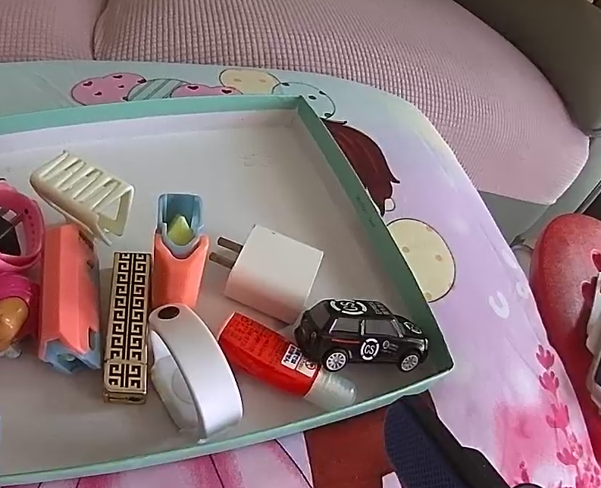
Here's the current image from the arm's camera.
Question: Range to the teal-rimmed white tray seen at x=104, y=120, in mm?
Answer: approx. 293 mm

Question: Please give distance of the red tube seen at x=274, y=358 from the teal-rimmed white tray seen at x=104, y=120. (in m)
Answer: approx. 0.201 m

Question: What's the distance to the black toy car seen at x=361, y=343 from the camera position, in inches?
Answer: approx. 8.9 in

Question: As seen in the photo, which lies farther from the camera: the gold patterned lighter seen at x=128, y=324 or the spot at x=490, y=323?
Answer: the spot at x=490, y=323

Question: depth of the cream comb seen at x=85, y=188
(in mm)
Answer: approx. 217 mm

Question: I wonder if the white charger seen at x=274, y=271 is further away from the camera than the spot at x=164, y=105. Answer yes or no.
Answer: no

